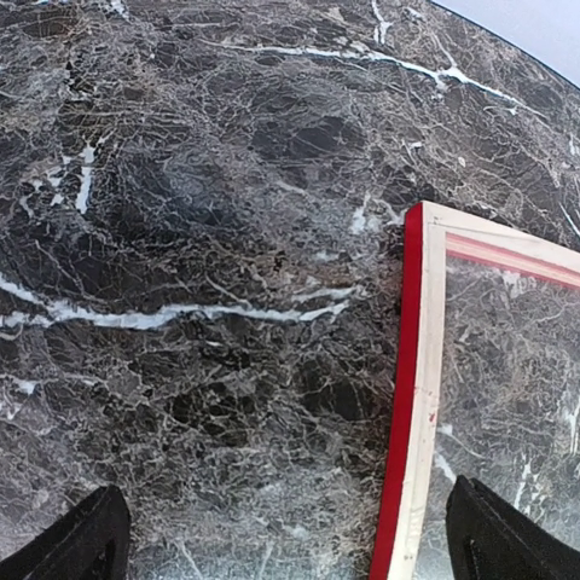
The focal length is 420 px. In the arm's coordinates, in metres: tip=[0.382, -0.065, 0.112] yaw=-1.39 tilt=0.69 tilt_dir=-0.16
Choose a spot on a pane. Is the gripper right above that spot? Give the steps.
Pane: pixel (546, 416)
Where the gripper would land: (233, 451)
Error right in the image ≈ 0.209 m
Error up in the image ≈ -0.001 m
Image right, in the arm's axes = (cos(yaw), sin(yaw)) = (cos(-1.39), sin(-1.39)) = (0.180, -0.984)
Image up, in the arm's axes = (-sin(yaw), cos(yaw)) = (0.984, 0.180)
Move = error right × image right + error up × image up = 0.209 × (0.180, -0.984) + (-0.001) × (0.984, 0.180) = (0.037, -0.206) m
New position = tip + move = (0.382, -0.065) + (0.037, -0.206) = (0.419, -0.271) m
Length of the move = √(0.037² + (-0.206)²) = 0.209 m
Lined up (within 0.02 m)? 0.209 ≥ 0.02, so no
